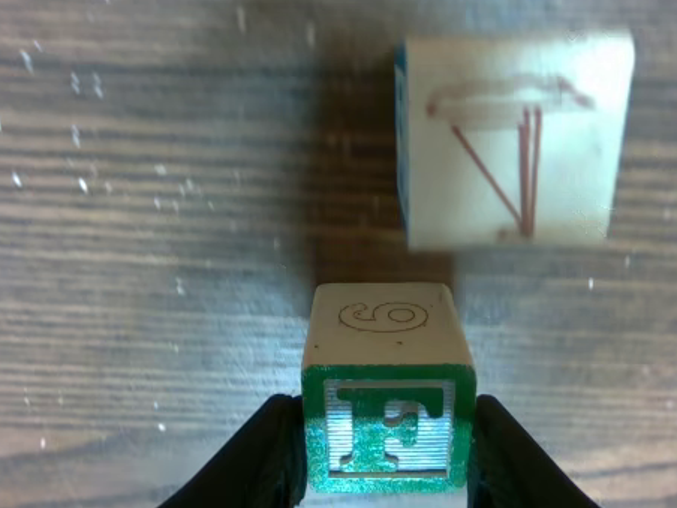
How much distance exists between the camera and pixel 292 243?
0.107 meters

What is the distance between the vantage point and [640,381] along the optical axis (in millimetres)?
116

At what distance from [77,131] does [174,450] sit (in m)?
0.084

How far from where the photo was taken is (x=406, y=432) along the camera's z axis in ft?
0.278

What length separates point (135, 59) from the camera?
0.094 m

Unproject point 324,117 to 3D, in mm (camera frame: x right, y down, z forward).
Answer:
(-3, -27, 96)

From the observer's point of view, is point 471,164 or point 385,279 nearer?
point 471,164

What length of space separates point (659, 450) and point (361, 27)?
0.424ft

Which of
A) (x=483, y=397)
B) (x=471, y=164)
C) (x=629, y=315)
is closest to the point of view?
(x=471, y=164)

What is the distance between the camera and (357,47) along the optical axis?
0.298ft

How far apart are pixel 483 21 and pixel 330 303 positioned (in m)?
0.062

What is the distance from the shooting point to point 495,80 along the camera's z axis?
6.3 centimetres

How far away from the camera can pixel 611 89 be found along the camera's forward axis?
63 mm

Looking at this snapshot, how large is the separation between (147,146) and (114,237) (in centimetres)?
2.2

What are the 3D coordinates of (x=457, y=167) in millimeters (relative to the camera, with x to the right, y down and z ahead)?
(17, -12, 68)

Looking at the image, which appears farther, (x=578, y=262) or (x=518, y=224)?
(x=578, y=262)

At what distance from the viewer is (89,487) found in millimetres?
139

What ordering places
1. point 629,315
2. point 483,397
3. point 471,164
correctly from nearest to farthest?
1. point 471,164
2. point 483,397
3. point 629,315

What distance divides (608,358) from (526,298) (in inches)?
1.09

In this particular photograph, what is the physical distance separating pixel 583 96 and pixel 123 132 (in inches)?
3.32

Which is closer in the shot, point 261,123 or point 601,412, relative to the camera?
point 261,123

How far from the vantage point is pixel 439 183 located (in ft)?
0.226

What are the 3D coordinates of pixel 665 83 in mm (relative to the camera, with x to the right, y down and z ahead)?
(63, -33, 89)
